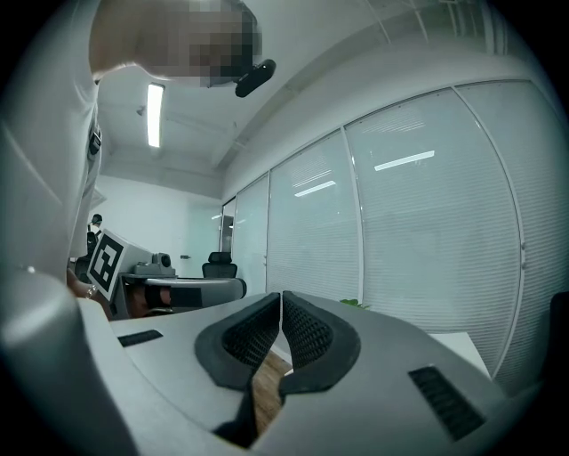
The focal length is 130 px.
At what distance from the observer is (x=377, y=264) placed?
0.765 metres

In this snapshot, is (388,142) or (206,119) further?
(206,119)

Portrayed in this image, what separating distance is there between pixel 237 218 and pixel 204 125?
1.932 meters

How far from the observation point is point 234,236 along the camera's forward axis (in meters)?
2.403

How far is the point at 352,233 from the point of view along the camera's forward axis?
3.010 ft

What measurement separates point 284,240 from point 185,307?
1.350m

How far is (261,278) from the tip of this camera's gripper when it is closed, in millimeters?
1671

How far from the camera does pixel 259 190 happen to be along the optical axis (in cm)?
196.6

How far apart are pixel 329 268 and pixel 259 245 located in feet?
3.332

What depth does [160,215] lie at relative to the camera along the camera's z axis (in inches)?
89.08

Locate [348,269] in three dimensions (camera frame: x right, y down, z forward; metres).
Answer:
(0.476, 0.328, 0.909)

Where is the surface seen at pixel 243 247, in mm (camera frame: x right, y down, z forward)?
(-653, 354, 2086)

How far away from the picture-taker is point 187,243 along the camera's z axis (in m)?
2.546

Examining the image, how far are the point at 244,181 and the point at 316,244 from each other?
6.230ft

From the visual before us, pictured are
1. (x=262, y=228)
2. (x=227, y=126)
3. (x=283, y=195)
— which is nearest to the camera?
(x=283, y=195)

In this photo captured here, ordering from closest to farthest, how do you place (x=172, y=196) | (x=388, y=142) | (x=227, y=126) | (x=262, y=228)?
(x=388, y=142), (x=262, y=228), (x=227, y=126), (x=172, y=196)

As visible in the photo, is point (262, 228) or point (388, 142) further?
point (262, 228)

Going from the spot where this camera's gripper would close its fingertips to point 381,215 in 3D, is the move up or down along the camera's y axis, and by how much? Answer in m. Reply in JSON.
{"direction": "up", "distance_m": 0.115}

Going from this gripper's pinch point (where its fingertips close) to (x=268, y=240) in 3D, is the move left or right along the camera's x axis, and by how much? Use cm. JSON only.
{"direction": "left", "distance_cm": 17.6}

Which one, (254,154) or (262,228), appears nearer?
(262,228)

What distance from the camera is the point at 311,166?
128.0 centimetres

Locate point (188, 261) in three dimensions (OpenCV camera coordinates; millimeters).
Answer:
(-2065, 782, 2480)

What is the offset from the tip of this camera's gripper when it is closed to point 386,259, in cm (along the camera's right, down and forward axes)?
(66.9, 17.0, 62.1)

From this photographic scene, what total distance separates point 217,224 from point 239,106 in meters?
2.549

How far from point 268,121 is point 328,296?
9.031ft

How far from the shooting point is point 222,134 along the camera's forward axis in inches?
88.46

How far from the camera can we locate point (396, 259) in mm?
682
